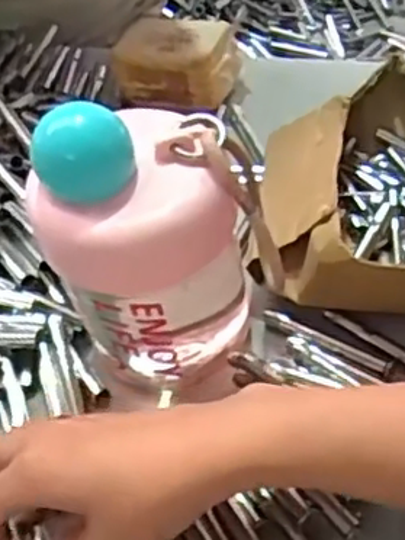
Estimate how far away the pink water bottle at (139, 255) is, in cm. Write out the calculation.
Endpoints: (94, 103), (147, 408)
Actual span ≈ 15.2 cm
Apparent span = sqrt((147 - 94)^2 + (408 - 103)^2) = 310 px
Focal length ≈ 840 px
Depth = focal length * actual span / apparent span = 840 * 15.2 / 310 = 41.2 cm
